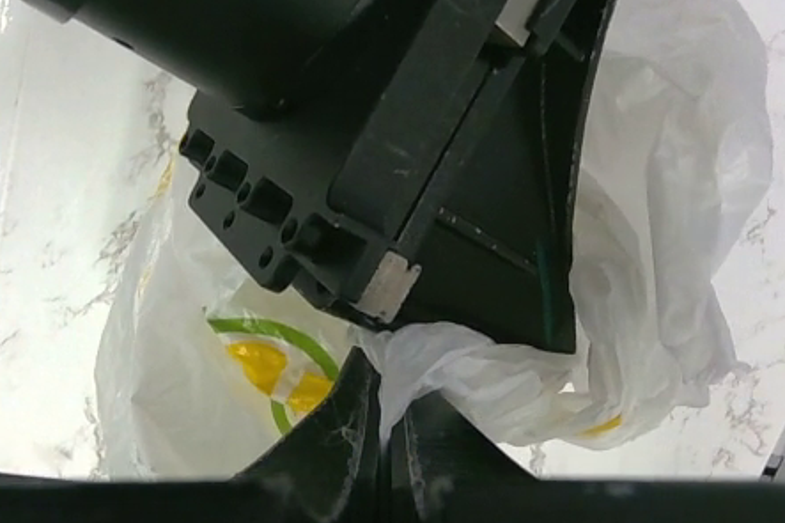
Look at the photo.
1. From the wrist camera view, how far is the bag near 676,165 from the fingertips? Report lengths in cm. Return JSON.
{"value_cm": 8.0}
